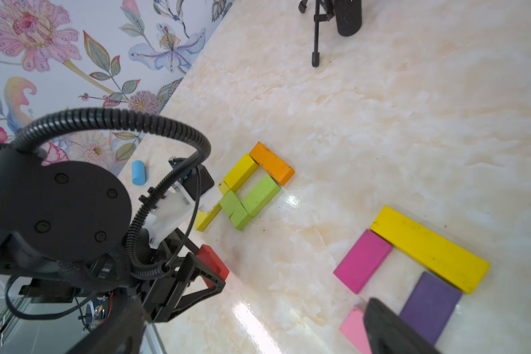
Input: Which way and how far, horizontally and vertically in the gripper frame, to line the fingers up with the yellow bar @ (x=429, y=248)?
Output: You'd move 16.4 cm to the right and 5.3 cm down.
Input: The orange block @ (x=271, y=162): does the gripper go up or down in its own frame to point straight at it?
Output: Go down.
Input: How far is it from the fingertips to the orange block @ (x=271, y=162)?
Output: Estimated at 27.2 cm.
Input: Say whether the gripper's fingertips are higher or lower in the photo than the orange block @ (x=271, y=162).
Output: The gripper's fingertips are lower in the photo.
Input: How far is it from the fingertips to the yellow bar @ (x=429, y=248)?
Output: Estimated at 20.1 cm.
